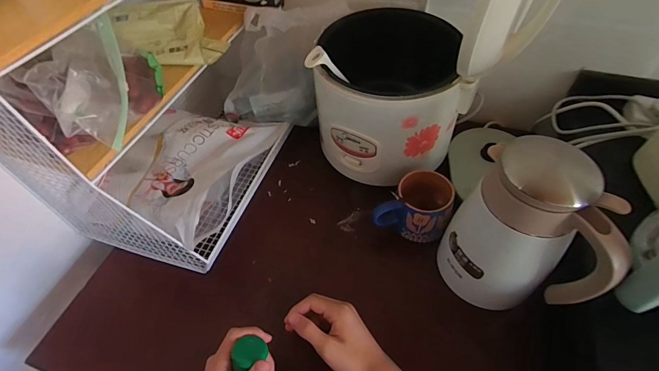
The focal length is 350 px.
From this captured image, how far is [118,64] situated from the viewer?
18.07 inches

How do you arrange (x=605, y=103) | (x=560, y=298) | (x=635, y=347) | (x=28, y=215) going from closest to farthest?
(x=635, y=347), (x=560, y=298), (x=28, y=215), (x=605, y=103)

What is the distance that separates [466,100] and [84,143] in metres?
0.540

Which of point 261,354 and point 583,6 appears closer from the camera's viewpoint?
point 261,354

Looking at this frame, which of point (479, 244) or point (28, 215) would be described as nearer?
point (479, 244)

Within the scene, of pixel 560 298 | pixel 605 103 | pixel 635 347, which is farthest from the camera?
pixel 605 103

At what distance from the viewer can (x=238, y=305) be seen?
55.3cm

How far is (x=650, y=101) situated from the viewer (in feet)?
1.915

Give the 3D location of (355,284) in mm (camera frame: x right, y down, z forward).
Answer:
(40, 154, 548)

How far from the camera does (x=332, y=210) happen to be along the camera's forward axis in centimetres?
64.2

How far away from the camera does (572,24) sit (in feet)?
2.039

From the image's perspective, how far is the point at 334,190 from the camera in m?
0.667

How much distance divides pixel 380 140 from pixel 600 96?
1.337ft

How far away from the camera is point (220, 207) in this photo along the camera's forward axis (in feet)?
1.887

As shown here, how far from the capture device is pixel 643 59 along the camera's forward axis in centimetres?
57.4

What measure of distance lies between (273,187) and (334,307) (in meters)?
0.297

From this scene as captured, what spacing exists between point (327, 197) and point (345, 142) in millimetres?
125

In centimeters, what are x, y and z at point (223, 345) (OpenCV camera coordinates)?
(-12.6, 18.9, 41.9)

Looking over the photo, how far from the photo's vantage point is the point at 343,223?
0.627 meters

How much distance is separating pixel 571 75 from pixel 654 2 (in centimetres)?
14.1

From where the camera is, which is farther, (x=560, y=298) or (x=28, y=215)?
(x=28, y=215)

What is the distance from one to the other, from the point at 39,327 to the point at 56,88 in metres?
0.449

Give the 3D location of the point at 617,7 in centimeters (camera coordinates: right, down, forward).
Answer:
(46.7, -28.8, 57.3)
